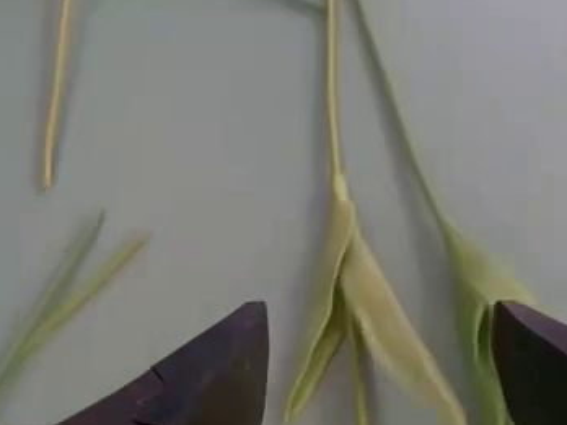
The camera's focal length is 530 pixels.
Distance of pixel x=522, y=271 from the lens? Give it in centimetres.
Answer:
20.8 centimetres
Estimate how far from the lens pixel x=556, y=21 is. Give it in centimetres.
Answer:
24.9 centimetres
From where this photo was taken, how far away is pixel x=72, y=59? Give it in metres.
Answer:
0.301 metres
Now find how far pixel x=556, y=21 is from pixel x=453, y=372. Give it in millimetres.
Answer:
178 millimetres
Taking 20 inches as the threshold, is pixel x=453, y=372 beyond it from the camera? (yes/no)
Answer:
No
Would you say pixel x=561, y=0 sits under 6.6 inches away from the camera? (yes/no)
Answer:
No
